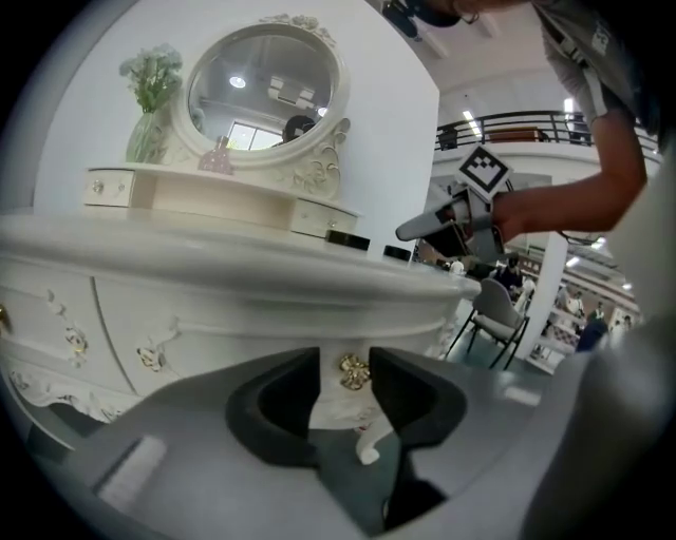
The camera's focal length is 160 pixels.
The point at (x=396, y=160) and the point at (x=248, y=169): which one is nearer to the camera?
Comparing the point at (x=396, y=160) and the point at (x=248, y=169), the smaller distance from the camera belongs to the point at (x=248, y=169).
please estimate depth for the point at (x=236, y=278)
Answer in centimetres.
The photo places the point at (x=236, y=278) at a depth of 7.2 cm.
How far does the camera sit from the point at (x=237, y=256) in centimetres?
From the lens, the point at (x=237, y=256) is about 6.8 cm away.
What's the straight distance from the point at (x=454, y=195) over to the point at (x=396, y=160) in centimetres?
A straight line from the point at (x=454, y=195) to the point at (x=396, y=160) would be 59.0 cm long.
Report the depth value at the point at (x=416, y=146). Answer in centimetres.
The estimated depth of the point at (x=416, y=146) from the camera is 66.0 cm.
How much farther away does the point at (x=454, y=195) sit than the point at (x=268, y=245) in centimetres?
Subtracting the depth of the point at (x=268, y=245) from that of the point at (x=454, y=195) gives 9.9 cm.
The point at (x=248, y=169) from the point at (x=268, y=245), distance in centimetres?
A string stretched from the point at (x=248, y=169) to the point at (x=268, y=245) would measure 42.8 cm.
